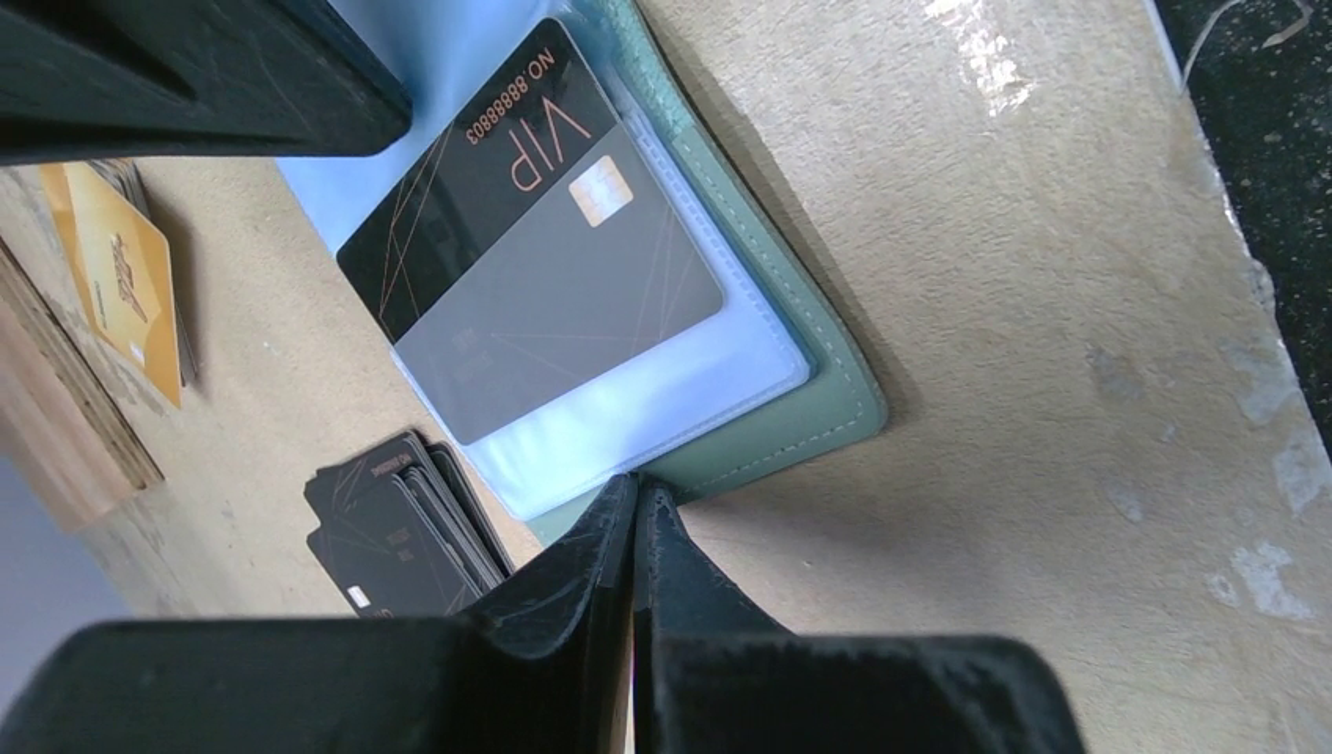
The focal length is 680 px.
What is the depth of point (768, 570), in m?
0.15
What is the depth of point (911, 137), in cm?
9.6
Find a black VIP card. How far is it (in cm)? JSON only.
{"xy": [530, 208], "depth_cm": 12.2}
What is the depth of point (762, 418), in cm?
12.2
